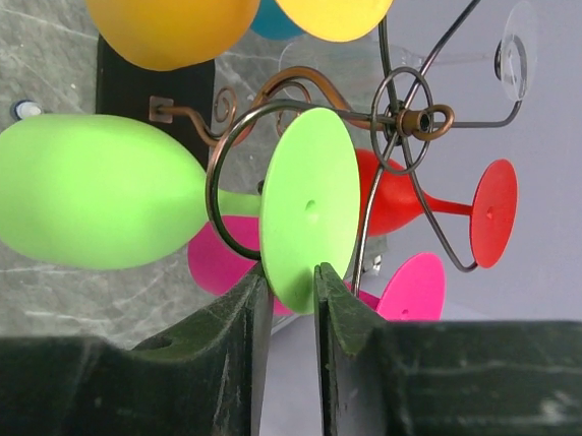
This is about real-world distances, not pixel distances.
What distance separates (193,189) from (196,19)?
0.085 meters

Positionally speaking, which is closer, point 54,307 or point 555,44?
point 54,307

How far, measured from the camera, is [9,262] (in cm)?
38.4

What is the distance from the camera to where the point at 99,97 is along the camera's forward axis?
399mm

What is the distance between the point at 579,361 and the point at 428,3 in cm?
63.0

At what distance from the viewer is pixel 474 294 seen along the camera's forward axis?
2.116 feet

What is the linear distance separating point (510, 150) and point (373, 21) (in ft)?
1.519

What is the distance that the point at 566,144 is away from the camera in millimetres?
479

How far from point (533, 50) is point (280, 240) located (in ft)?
0.819

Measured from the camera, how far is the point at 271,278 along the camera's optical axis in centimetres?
12.9

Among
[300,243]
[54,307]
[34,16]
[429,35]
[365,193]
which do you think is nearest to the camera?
[300,243]

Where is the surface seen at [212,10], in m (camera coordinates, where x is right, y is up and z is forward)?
(-0.038, 0.101, 0.196)

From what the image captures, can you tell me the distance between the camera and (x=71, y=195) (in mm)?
182

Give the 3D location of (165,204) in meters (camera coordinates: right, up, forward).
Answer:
(-0.059, 0.006, 0.190)

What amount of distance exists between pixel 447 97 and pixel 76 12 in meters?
0.475

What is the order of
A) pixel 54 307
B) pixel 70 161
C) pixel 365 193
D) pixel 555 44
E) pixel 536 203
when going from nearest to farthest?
pixel 70 161 < pixel 365 193 < pixel 54 307 < pixel 555 44 < pixel 536 203

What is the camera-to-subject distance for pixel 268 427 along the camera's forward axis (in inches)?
19.98

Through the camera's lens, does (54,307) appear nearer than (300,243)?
No

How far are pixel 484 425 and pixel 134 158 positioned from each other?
186 mm

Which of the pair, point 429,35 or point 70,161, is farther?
point 429,35

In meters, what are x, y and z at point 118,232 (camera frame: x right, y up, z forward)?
(-0.080, -0.007, 0.188)

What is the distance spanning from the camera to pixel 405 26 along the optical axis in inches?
23.22

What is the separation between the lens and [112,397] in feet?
0.105
